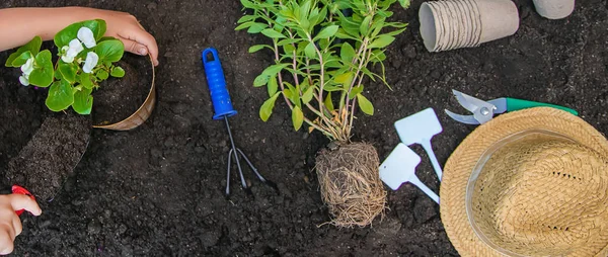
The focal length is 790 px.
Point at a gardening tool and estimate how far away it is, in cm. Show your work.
Position in the image: (225, 113)
Edges: (206, 49), (249, 193)
Apparent size = √((249 - 206)² + (193 - 49)²) = 150 px
Actual size ≈ 21.5 cm
Distance from the camera = focal length · actual size / apparent size = 790 · 21.5 / 150 = 113.2 cm
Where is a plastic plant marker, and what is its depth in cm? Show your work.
Position in the image: (421, 133)
Edges: (412, 114), (440, 180)
Apparent size = √((440 - 412)² + (180 - 114)²) = 72 px
Actual size ≈ 10.6 cm
Distance from the camera = focal length · actual size / apparent size = 790 · 10.6 / 72 = 116.3 cm
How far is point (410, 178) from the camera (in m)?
1.159
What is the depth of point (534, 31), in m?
1.181
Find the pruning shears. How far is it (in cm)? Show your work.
Position in the image: (494, 107)
Edges: (445, 110), (577, 111)
Apparent size = √((577 - 445)² + (111 - 110)²) = 132 px
Actual size ≈ 19.3 cm
Distance from the camera = focal length · actual size / apparent size = 790 · 19.3 / 132 = 115.5 cm
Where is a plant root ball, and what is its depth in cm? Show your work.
Position in the image: (352, 184)
Edges: (343, 145), (361, 226)
Apparent size = √((361 - 343)² + (226 - 145)²) = 83 px
Actual size ≈ 11.5 cm
Distance from the camera = focal length · actual size / apparent size = 790 · 11.5 / 83 = 109.5 cm
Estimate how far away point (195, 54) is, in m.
1.158
